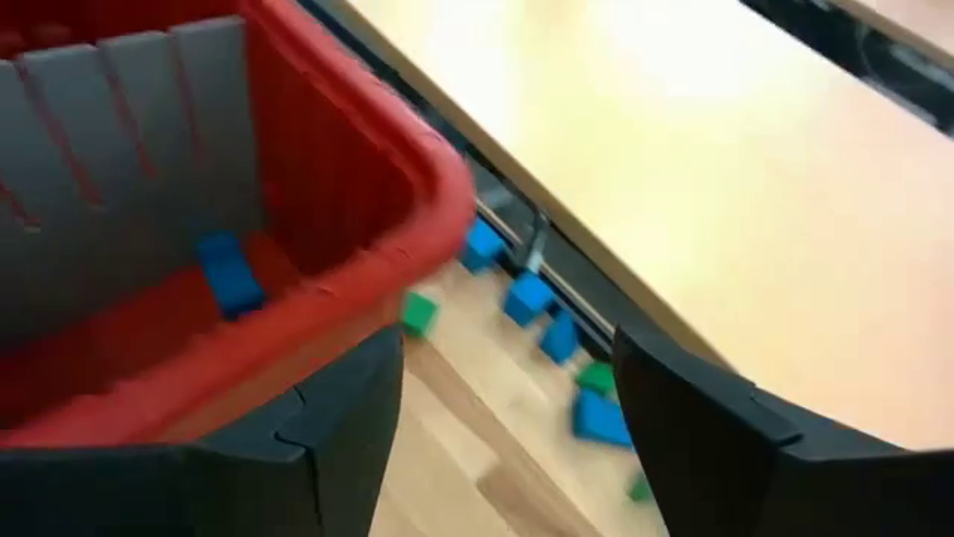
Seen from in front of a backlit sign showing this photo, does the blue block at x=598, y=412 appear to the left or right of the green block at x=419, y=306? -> Right
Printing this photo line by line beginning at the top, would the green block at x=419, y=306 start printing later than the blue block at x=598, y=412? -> No
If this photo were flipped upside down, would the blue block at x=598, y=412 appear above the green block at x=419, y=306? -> Yes
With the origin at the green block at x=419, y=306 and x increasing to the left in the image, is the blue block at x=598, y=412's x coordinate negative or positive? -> Negative
